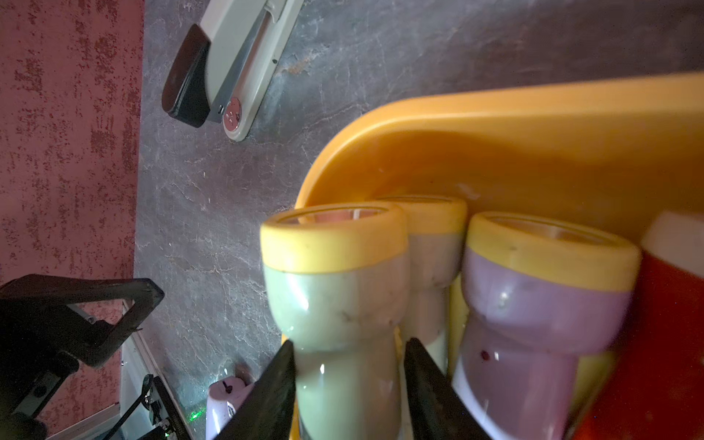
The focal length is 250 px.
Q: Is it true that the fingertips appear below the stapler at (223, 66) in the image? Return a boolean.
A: True
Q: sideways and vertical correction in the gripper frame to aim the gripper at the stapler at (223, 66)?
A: Left by 3.7 in, up by 3.9 in
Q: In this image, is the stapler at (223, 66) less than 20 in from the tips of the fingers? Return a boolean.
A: True
